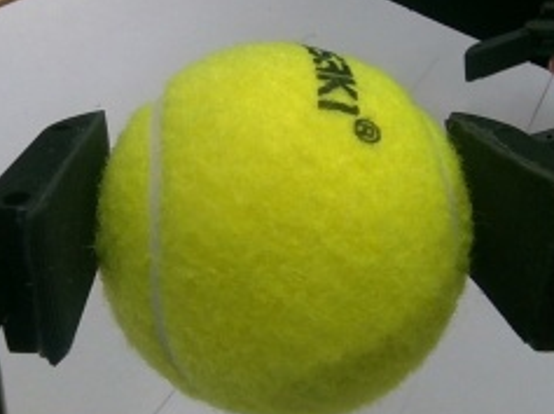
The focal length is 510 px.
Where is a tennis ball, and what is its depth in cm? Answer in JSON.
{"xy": [281, 246], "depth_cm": 7.6}
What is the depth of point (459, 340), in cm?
27.4
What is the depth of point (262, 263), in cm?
7.6
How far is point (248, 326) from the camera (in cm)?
7.8
